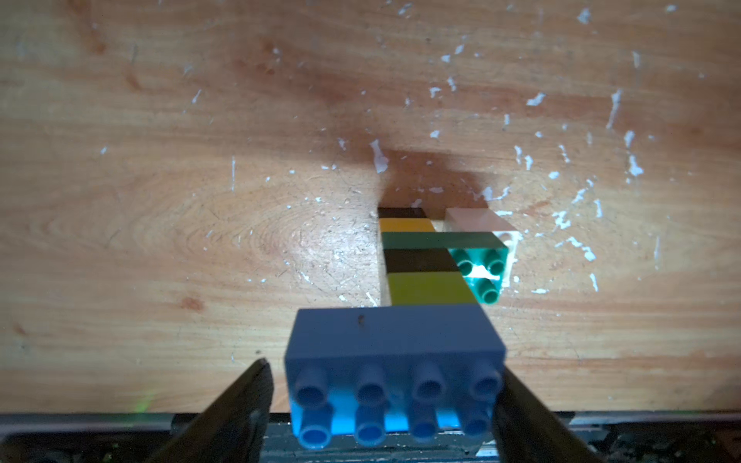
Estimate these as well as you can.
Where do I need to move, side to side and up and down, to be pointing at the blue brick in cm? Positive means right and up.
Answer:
[0.3, 2.3]
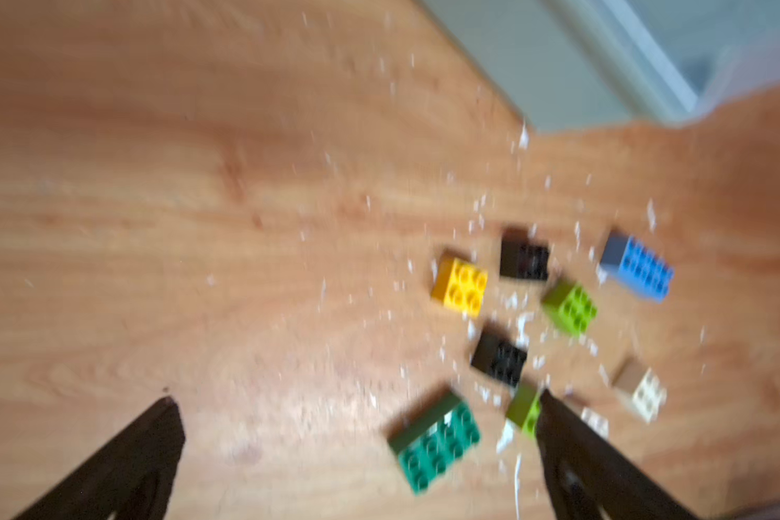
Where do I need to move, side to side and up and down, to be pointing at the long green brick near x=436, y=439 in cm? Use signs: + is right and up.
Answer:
[6.0, -16.3]
